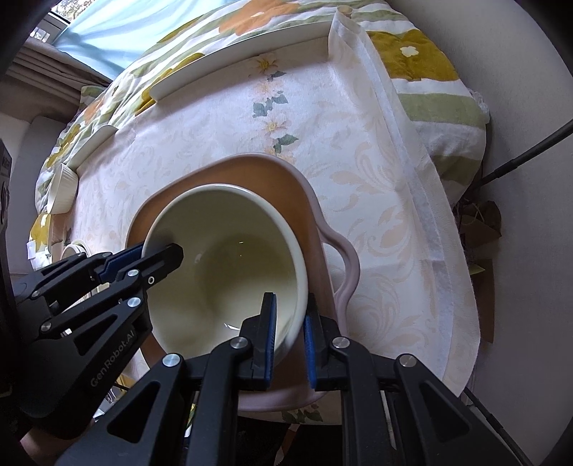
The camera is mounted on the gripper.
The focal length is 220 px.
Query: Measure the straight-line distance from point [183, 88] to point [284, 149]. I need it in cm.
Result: Around 19.3 centimetres
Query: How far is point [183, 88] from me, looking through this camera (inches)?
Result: Around 8.5 inches
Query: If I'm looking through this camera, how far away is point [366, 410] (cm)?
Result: Around 4.4 centimetres
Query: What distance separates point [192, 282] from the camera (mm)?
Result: Around 141 millimetres
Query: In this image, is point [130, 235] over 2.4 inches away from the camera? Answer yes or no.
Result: Yes
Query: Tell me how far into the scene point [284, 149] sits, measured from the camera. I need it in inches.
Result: Around 7.0 inches
